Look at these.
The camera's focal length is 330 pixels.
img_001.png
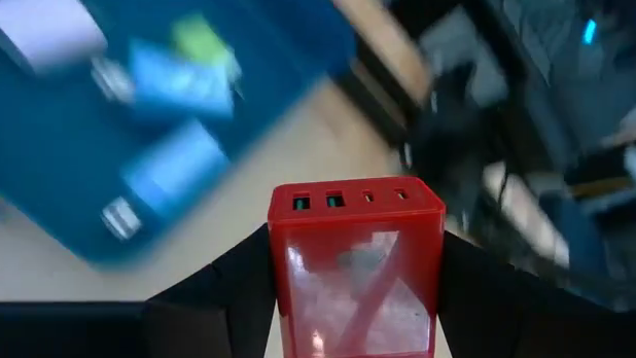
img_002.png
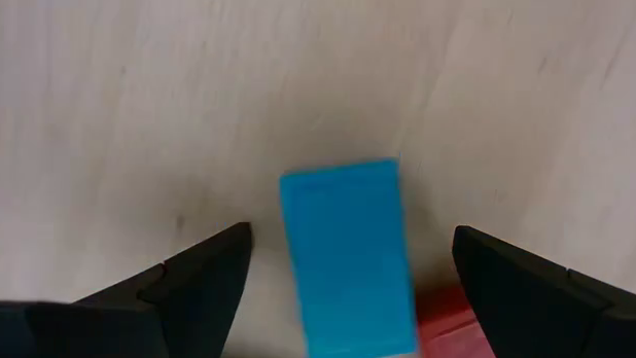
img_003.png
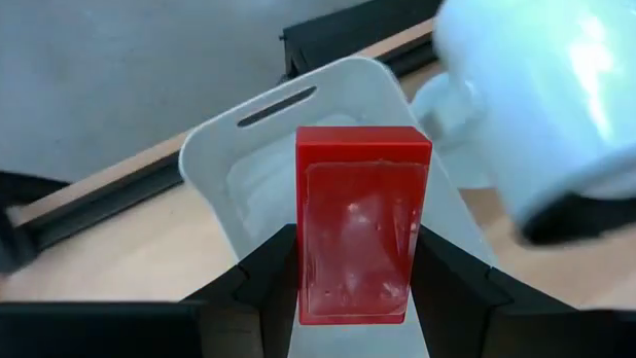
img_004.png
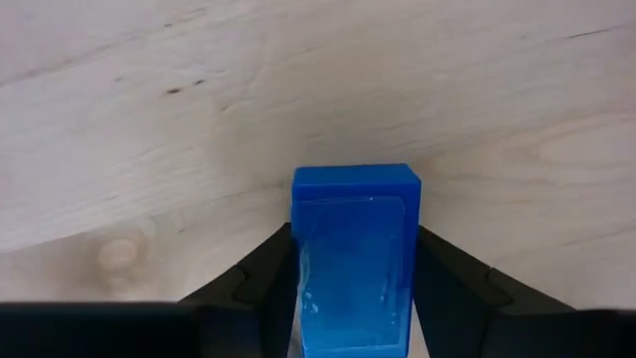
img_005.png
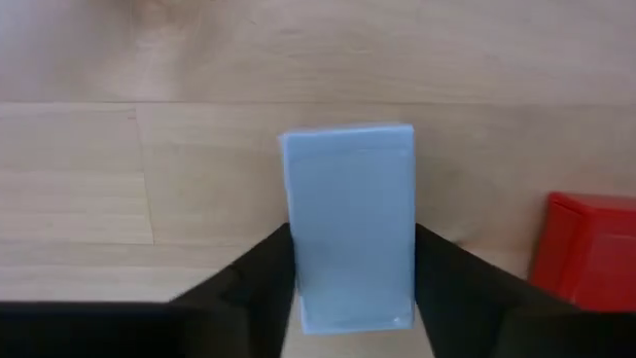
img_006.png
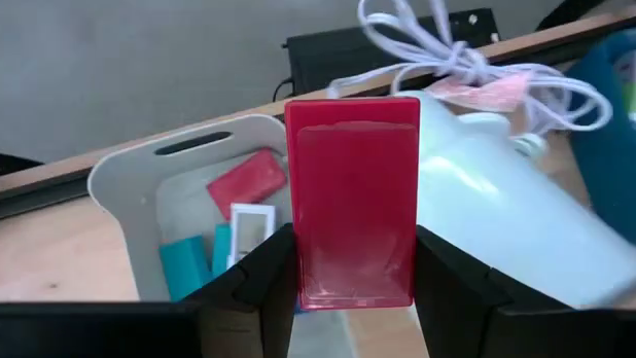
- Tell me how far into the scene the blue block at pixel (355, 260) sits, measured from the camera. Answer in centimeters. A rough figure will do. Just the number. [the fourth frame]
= 9
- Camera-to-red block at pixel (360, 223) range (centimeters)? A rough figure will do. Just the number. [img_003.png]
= 9
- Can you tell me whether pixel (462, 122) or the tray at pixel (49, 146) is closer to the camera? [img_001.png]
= tray at pixel (49, 146)
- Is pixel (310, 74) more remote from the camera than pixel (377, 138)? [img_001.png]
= no
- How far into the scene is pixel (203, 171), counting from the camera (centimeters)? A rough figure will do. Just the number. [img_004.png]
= 10
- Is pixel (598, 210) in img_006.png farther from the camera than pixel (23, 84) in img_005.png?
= yes
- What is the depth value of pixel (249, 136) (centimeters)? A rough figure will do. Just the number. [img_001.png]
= 27
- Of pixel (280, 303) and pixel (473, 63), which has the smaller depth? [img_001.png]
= pixel (280, 303)
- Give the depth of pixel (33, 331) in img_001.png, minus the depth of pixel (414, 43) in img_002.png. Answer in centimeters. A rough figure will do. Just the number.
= -7
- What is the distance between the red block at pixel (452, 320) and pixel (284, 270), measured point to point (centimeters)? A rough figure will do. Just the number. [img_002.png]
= 6
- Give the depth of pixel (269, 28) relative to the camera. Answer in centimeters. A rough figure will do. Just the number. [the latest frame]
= 123
